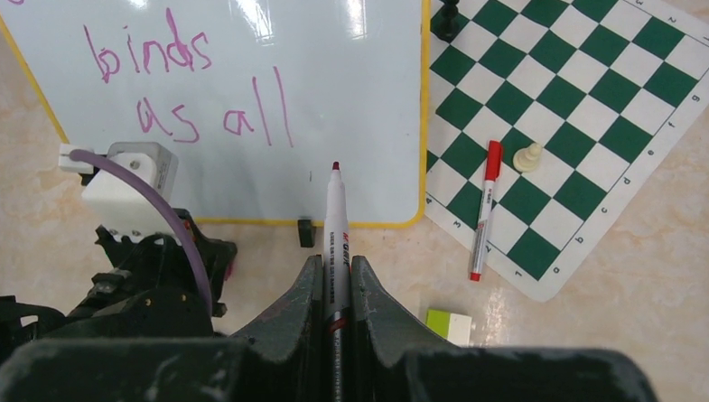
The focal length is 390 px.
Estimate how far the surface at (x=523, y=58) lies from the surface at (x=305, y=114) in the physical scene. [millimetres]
That's roughly 256 millimetres.
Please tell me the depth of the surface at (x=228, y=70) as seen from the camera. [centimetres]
The depth is 31.3 centimetres.
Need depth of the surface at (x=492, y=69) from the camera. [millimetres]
Depth: 423 millimetres.
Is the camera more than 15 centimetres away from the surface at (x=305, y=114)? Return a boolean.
True
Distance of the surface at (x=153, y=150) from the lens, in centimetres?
The depth is 26.4 centimetres.
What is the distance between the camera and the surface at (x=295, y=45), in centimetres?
I'd say 29.2 centimetres.
